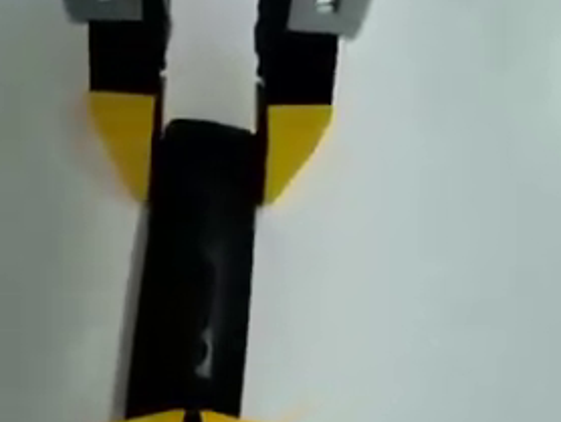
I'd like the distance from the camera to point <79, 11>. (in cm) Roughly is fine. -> 10 centimeters
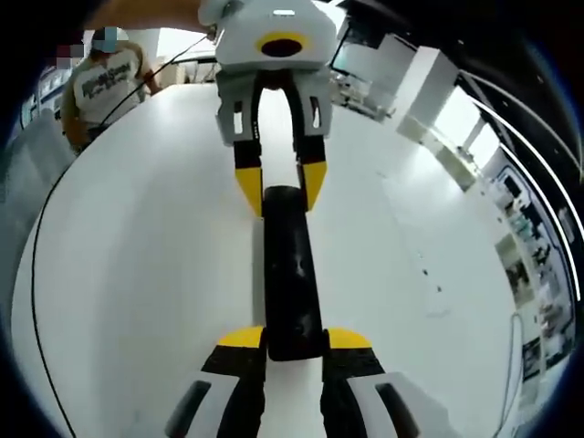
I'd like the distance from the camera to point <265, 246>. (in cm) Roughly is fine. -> 15 centimeters
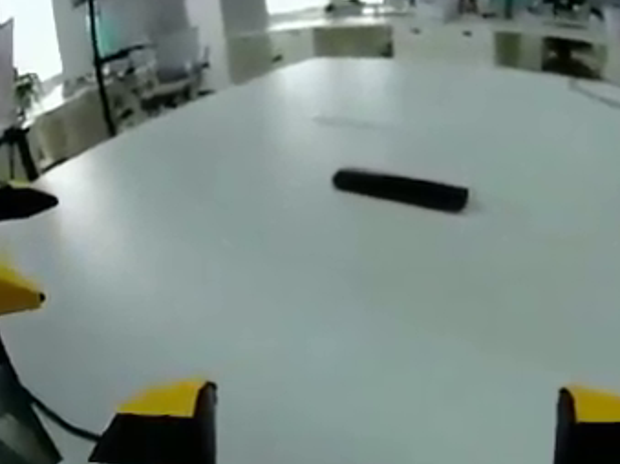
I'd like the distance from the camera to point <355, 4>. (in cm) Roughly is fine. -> 456 centimeters
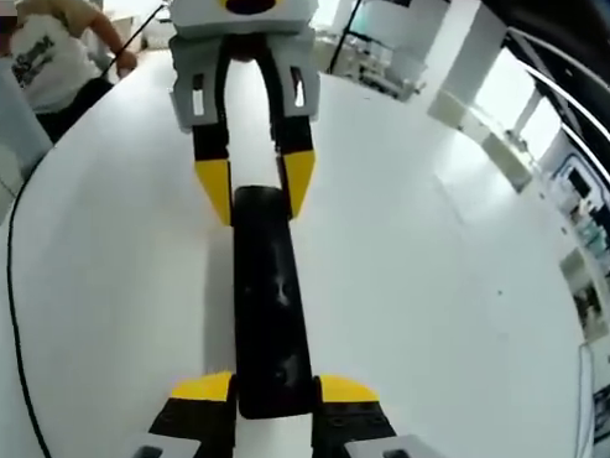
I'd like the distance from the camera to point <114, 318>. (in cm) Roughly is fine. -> 13 centimeters
